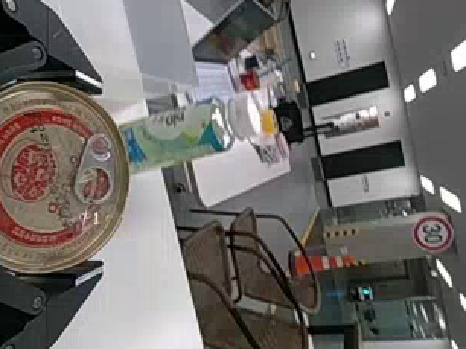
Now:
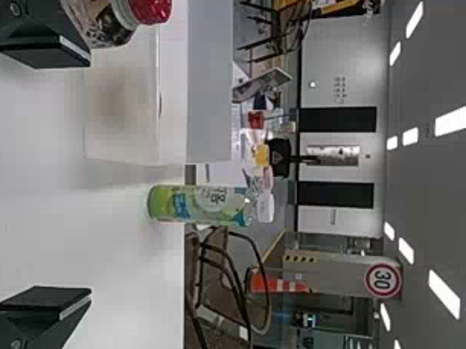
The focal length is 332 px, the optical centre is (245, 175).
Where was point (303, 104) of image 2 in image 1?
[308, 77]
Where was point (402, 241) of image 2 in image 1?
[444, 190]
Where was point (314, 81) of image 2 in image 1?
[313, 51]
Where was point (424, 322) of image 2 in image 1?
out of view
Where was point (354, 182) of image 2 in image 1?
[378, 143]
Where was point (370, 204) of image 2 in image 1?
[401, 162]
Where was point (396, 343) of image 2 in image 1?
[462, 297]
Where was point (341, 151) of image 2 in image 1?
[358, 116]
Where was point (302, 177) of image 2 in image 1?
[324, 151]
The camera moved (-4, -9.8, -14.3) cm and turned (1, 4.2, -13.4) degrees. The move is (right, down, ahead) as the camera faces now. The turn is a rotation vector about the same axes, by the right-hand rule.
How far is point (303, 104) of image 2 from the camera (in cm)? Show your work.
Same point in image 1: (308, 77)
Lens distortion: small
Without the rotation = (308, 77) rotated by (-1, -4.2, 13.4) degrees = (303, 99)
Shift in y = 99 - 104 = -5 px, too small to triangulate
Depth by eye: about 860.2 cm
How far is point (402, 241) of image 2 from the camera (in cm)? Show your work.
Same point in image 1: (444, 190)
Lens distortion: small
Without the rotation = (444, 190) rotated by (-1, -4.2, 13.4) degrees = (404, 236)
Shift in y = 236 - 241 = -5 px, too small to triangulate
Depth by eye: about 650.5 cm
